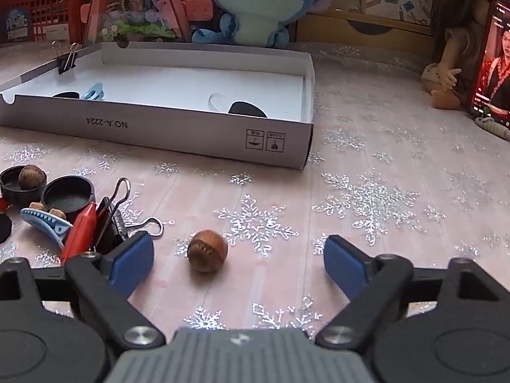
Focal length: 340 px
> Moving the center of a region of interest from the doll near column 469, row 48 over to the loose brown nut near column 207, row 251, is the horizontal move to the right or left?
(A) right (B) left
B
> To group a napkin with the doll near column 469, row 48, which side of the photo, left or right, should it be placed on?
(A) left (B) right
B
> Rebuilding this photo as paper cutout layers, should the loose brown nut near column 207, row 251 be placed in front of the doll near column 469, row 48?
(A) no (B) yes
B
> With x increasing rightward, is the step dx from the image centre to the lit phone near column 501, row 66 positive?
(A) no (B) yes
B
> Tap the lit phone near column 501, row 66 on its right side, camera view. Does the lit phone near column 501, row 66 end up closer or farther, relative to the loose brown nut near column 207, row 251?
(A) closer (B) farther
A
